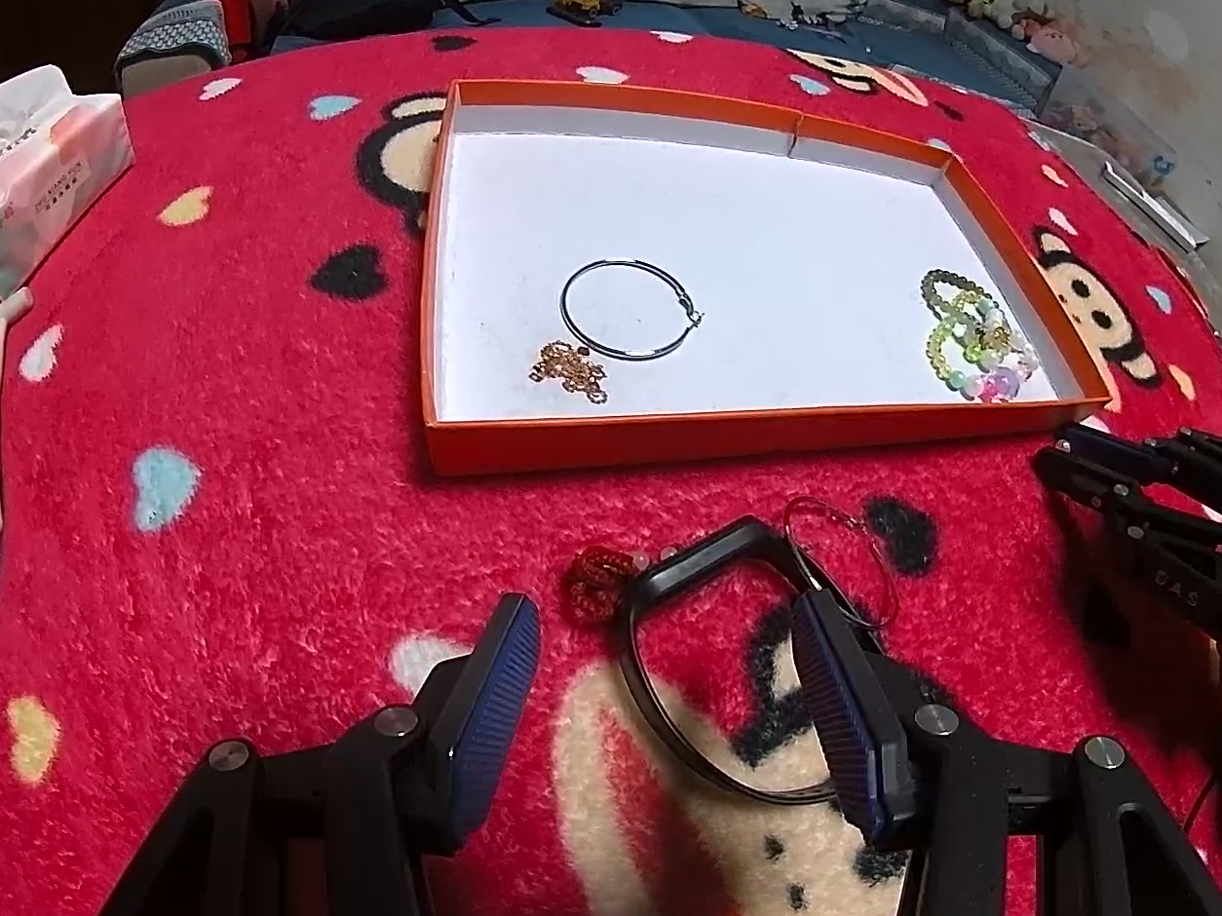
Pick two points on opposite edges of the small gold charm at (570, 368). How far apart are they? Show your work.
Physical size ≈ 2.3 cm
Endpoints: (539, 356), (602, 380)
Size in the image = √((602 − 539)² + (380 − 356)²) = 67 px
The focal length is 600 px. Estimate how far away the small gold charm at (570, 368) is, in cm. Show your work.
Depth = focal length × physical size ÷ size in the image = 600 × 2.3 ÷ 67 = 20.6 cm
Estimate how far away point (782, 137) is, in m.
0.292
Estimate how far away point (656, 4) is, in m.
1.279
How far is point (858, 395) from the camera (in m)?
0.225
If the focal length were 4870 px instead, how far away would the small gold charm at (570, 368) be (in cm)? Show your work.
Depth = focal length × physical size ÷ size in the image = 4870 × 2.3 ÷ 67 = 167.2 cm
